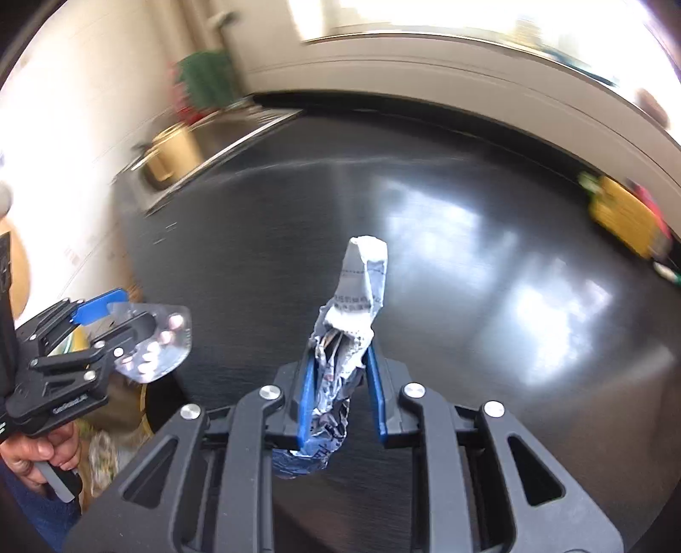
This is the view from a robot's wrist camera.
Q1. For the crumpled wrapper at x=345, y=340 and the point at x=399, y=343, which is farther from the camera?
A1. the point at x=399, y=343

Q2. does the point at x=222, y=390 sit further than 8 centimeters away from the lens
Yes or no?
A2. yes

Q3. What is the depth value of the point at x=296, y=107?
A3. 53.8 centimeters

Q4. The point at x=301, y=209 — depth?
A4. 28.5 centimeters

Q5. Tell me the distance from the viewpoint to the point at x=405, y=454.
A5. 13.7 centimeters

Q6. What's the z-distance of the point at x=407, y=248 from the camera?
A6. 23.0 centimeters

Q7. Between the crumpled wrapper at x=345, y=340 and the point at x=405, y=454, how far is it?
A7. 10.4 centimeters

Q8. How far back from the lens is the point at x=350, y=417?
A8. 15.7 centimeters

